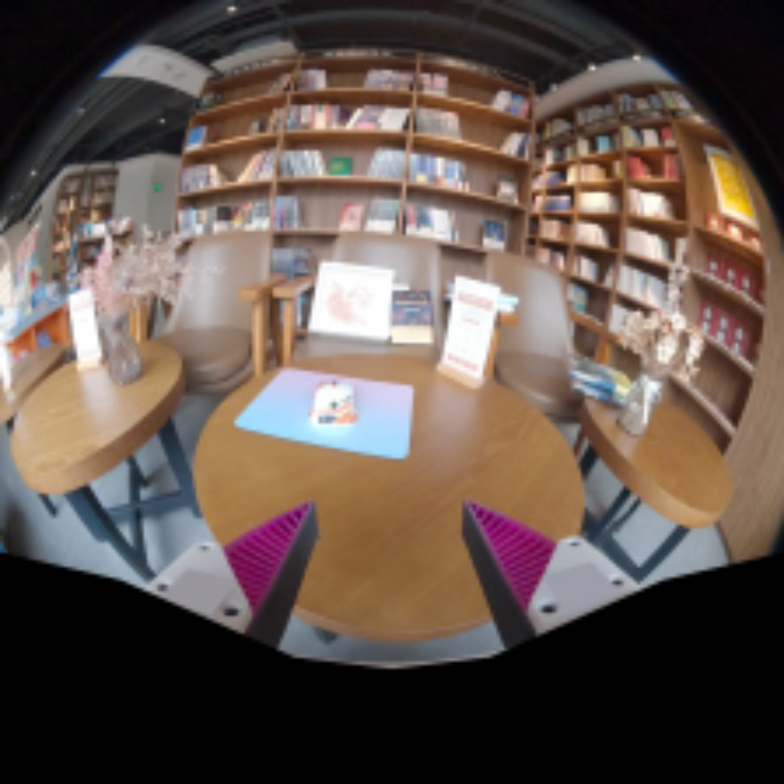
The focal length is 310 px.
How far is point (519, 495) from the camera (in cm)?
36.1
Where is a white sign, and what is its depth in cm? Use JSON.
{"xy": [351, 299], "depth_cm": 109.4}
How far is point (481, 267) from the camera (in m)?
2.185
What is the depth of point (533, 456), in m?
0.436
